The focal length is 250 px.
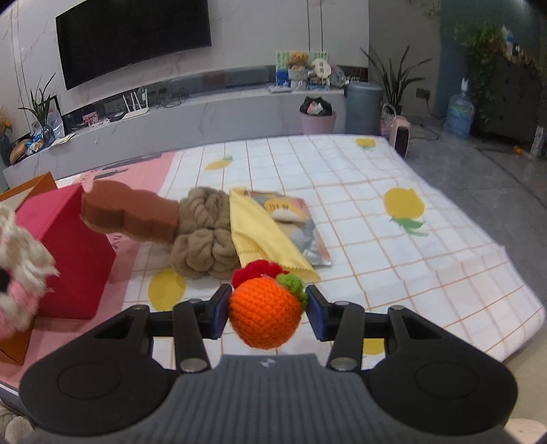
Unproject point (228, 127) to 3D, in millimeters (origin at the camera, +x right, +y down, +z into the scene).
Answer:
(-272, -670, 1567)

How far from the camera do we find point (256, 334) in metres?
0.10

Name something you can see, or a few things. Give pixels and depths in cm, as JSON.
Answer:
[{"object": "checked tablecloth", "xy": [410, 246], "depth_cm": 29.7}, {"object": "brown sponge", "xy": [130, 215], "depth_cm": 24.3}, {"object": "silver packet", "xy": [297, 225], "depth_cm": 29.4}, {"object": "orange crocheted ball", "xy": [264, 315], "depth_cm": 10.4}, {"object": "yellow cloth", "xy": [263, 239], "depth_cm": 25.9}]

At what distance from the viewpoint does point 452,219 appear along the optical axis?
335 mm

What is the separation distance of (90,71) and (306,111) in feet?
5.10

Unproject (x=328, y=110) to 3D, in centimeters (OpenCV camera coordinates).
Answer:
(32.2, -65.7, 127.8)

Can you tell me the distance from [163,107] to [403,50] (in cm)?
188.6

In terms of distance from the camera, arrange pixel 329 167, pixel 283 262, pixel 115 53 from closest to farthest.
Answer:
pixel 283 262
pixel 329 167
pixel 115 53

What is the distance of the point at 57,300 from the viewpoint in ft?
0.65

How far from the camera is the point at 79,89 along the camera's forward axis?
1338 mm

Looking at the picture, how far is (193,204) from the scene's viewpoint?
290 mm

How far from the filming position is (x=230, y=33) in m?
1.34

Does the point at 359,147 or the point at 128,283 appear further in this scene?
the point at 359,147

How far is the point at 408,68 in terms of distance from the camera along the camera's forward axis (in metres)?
1.50

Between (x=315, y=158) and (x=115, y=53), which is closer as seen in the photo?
(x=315, y=158)

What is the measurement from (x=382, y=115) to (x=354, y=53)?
56.4 cm

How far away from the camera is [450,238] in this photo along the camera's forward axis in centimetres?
30.2

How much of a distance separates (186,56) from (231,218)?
170.6 cm
